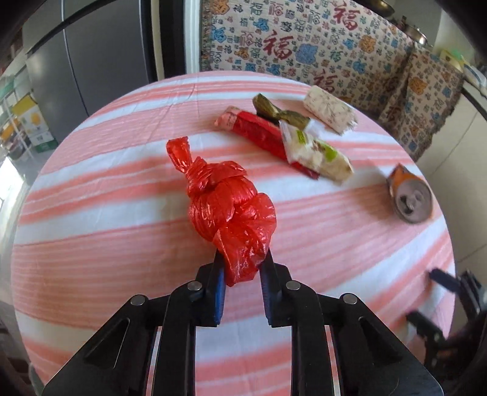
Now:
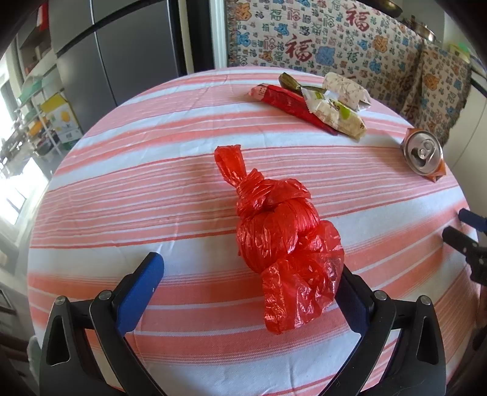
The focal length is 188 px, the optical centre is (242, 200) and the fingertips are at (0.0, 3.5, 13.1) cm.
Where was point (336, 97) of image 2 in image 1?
[321, 129]
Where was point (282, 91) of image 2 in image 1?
[255, 121]
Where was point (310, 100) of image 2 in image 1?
[289, 142]
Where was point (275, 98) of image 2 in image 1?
[246, 131]
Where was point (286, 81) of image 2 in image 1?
[261, 105]
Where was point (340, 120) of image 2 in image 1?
[323, 162]
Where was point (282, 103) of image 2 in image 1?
[254, 137]
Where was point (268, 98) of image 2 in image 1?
[238, 130]
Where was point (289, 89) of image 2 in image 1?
[264, 117]
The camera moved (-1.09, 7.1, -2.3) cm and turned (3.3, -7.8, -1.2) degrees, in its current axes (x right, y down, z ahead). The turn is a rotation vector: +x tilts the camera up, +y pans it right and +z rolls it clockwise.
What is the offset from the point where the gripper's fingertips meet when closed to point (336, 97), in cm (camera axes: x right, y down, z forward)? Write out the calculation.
In image 1: (321, 129)
Lens distortion: too large to triangulate
Depth by eye: about 20.2 cm
Right of the camera: about 12.7 cm
Down from the camera: about -13.9 cm
Offset = (right, down, depth) - fingertips = (12.7, -13.9, 20.2) - (0.0, 3.5, 13.1) = (12.7, -17.4, 7.1) cm
Between the fingers? no
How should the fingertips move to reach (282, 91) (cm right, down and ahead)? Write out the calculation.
In image 1: (255, 121)
Lens distortion: too large to triangulate
Depth by eye: about 21.3 cm
Right of the camera: about 5.2 cm
Down from the camera: about -14.4 cm
Offset = (right, down, depth) - fingertips = (5.2, -14.4, 21.3) - (0.0, 3.5, 13.1) = (5.2, -17.9, 8.2) cm
Between the fingers? no
